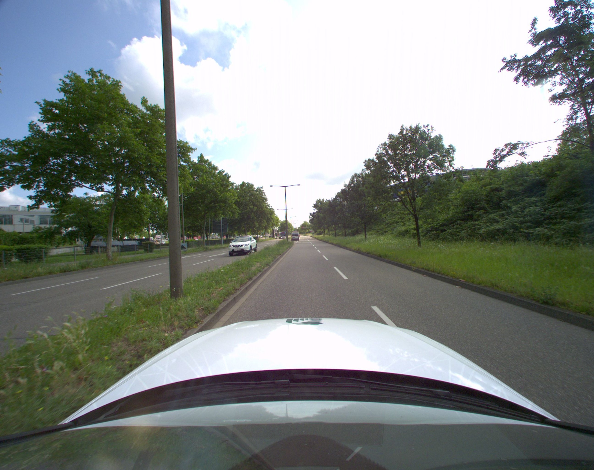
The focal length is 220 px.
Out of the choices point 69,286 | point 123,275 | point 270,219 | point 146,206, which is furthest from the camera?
point 270,219

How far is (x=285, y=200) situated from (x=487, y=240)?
99.9 ft

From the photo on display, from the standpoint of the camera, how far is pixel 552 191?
13.0 meters

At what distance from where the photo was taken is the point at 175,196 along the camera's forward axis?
19.3 m

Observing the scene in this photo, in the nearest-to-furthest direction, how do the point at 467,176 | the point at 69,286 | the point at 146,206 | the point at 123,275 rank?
the point at 69,286
the point at 123,275
the point at 146,206
the point at 467,176

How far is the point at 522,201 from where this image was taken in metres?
14.4

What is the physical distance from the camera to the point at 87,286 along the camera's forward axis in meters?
8.13

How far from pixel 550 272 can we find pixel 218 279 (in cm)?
932

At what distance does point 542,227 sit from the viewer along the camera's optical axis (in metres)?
10.6

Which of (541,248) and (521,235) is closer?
(541,248)

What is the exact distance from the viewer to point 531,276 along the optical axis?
5.82 meters

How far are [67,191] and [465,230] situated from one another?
28.7 metres

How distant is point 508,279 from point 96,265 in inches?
774

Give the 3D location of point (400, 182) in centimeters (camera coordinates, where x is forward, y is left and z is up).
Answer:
(1615, -718, 364)

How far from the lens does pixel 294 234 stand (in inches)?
2484

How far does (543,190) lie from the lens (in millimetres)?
13378

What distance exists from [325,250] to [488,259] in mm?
13500

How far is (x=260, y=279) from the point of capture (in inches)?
305

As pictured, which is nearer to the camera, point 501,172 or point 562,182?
point 562,182

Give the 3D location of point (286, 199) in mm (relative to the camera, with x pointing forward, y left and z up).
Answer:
(40057, 2708, 6137)

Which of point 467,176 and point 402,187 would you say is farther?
point 467,176

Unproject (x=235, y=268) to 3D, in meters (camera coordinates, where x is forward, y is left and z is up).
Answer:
(7.44, 2.20, -1.13)

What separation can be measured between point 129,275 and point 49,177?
10.9 m
